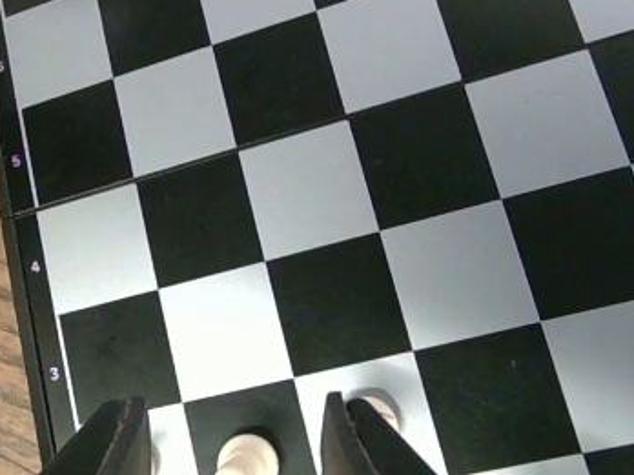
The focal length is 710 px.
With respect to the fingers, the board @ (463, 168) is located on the right.
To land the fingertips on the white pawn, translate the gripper 0.3 centimetres right, 6.9 centimetres down and 6.1 centimetres forward.
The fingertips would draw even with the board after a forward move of 9.8 centimetres.
